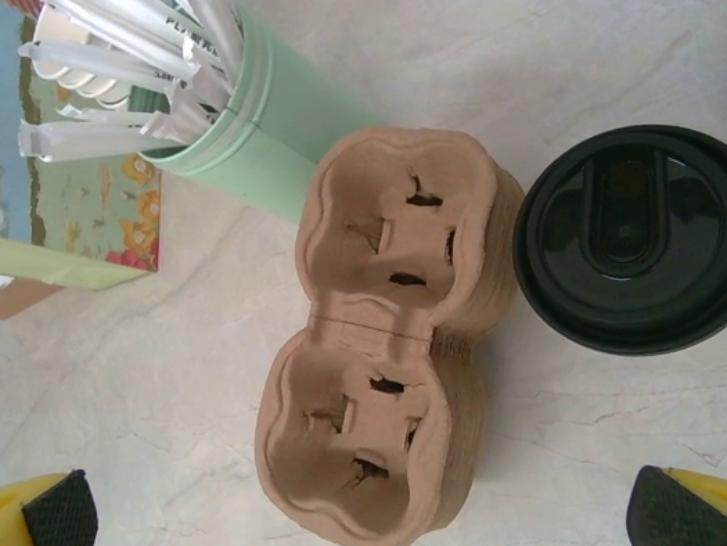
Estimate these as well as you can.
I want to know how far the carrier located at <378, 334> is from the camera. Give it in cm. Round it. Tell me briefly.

Measured from the camera, the carrier located at <378, 334> is 27 centimetres away.

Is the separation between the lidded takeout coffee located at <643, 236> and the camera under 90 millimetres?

no

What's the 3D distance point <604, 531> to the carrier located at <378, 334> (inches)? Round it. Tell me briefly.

The Euclidean distance from point <604, 531> to the carrier located at <378, 334> measures 6 inches.

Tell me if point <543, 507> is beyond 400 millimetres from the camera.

no

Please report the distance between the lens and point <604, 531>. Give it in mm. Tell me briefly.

Along the camera's viewing axis, point <604, 531> is 286 millimetres out.

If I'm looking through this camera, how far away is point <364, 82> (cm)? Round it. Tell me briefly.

The z-distance from the camera to point <364, 82> is 45 centimetres.

